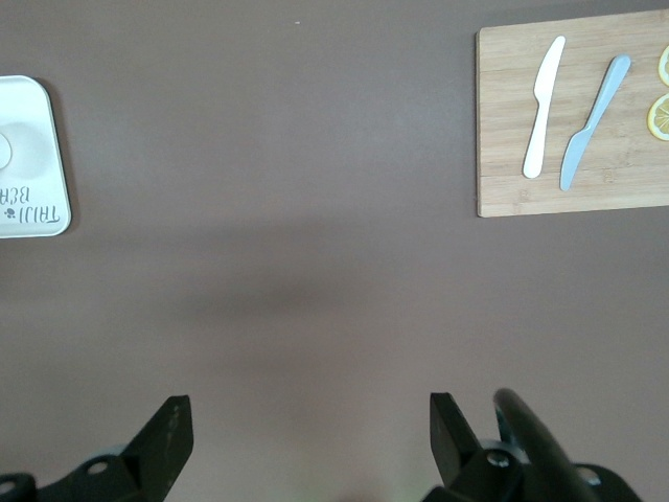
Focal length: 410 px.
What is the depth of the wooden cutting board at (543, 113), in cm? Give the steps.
Physical size ~ 21.5 cm
Edges: (477, 114), (647, 112)
Size in pixels = sqrt((647 - 477)**2 + (114 - 112)**2) = 170 px
Distance from the camera = focal length * physical size / size in pixels = 410 * 21.5 / 170 = 51.9 cm
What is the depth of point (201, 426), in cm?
64.6
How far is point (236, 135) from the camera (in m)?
0.55
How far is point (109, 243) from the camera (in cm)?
59.3
